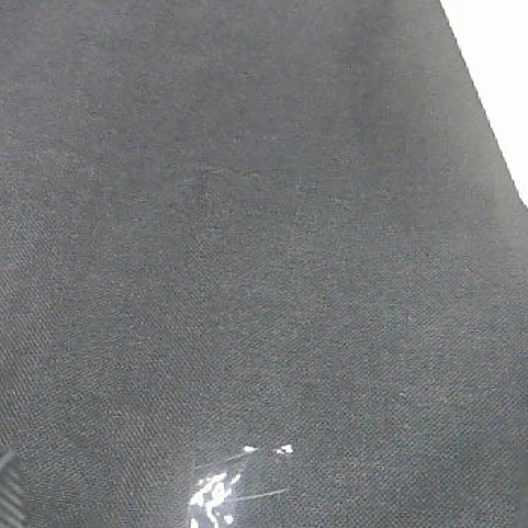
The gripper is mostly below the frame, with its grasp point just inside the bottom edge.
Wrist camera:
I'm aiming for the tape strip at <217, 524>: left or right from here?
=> left
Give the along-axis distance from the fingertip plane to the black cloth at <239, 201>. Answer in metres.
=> 0.327 metres
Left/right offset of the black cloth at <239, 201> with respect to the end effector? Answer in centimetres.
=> 1.1 centimetres left
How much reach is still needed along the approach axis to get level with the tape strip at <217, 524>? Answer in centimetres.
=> 17.7 centimetres
